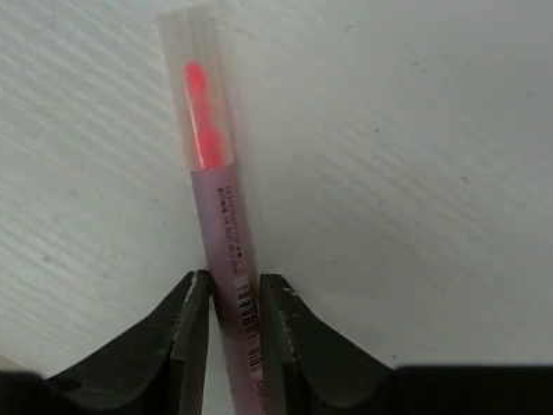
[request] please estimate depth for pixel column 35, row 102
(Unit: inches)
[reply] 5.4 in
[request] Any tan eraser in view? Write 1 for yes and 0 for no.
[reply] 0
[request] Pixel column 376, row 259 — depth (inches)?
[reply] 5.8 in
